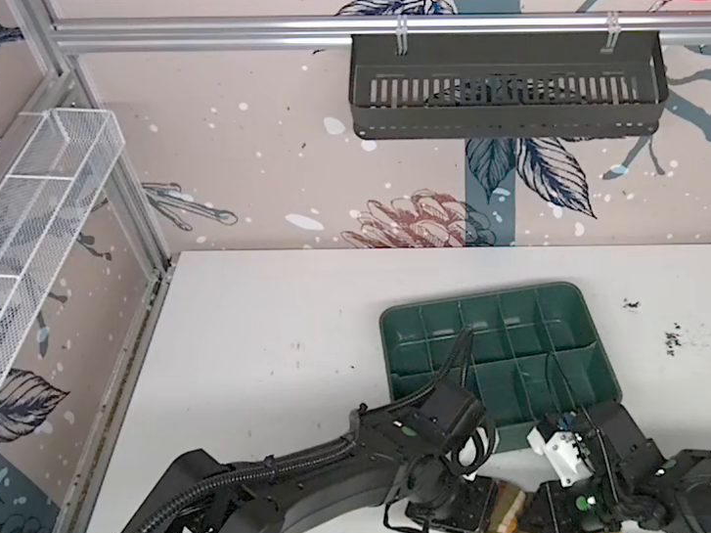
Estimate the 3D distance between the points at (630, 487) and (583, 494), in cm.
8.1
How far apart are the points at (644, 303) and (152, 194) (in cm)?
83.0
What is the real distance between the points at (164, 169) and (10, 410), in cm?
43.3
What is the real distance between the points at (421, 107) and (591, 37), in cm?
26.8
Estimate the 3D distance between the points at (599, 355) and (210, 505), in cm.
62.5
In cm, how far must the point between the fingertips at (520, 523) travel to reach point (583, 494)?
13.3
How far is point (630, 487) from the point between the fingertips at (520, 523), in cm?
21.3
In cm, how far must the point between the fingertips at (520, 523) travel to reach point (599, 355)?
26.4
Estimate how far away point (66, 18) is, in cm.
93.8
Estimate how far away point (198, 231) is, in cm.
122.8
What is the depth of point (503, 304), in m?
1.066
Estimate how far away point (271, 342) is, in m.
1.107
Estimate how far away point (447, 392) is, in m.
0.747
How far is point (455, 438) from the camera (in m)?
0.749
